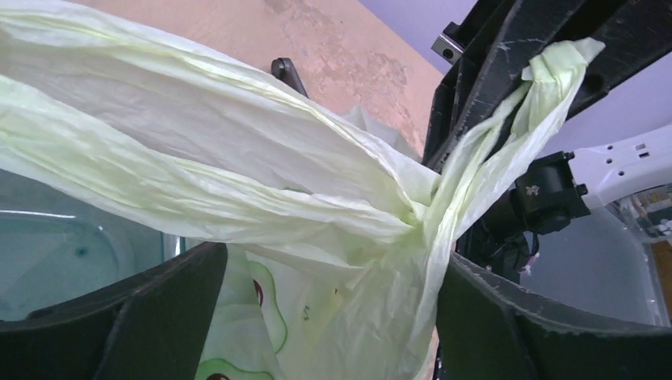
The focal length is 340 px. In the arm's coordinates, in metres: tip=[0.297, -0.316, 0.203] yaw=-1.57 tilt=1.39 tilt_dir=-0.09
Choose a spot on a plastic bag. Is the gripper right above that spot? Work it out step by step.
Plastic bag: at (280, 176)
Going straight down, the gripper lands at: (322, 248)
Gap right in the image ≈ -0.032 m
Gap up in the image ≈ 0.009 m
Image right, in the arm's axes = (cos(yaw), sin(yaw)) = (cos(-1.57), sin(-1.57)) = (0.001, -1.000)
Image up, in the arm's axes = (-sin(yaw), cos(yaw)) = (1.000, 0.001)
Move = gap right × image right + gap up × image up = -0.032 × (0.001, -1.000) + 0.009 × (1.000, 0.001) = (0.009, 0.032) m
Target = tip + move = (0.297, -0.316) + (0.009, 0.032) = (0.306, -0.284) m
Distance to move = √(0.009² + 0.032²) = 0.033 m
Lined up (within 0.02 m)? 0.033 ≥ 0.02, so no
